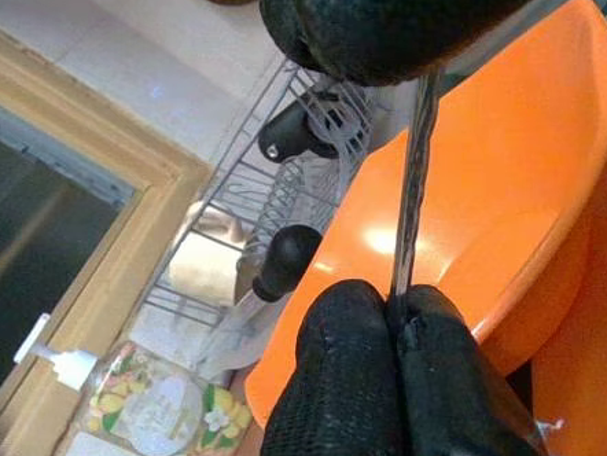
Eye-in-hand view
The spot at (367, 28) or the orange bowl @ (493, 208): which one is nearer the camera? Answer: The spot at (367, 28).
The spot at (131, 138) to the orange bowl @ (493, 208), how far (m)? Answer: Approximately 0.588 m.
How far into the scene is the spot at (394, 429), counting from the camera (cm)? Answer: Approximately 6.0 cm.
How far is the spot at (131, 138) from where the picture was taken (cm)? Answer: Approximately 74.8 cm.
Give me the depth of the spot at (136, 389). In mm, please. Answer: Approximately 422 mm.
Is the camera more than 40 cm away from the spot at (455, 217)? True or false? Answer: False.
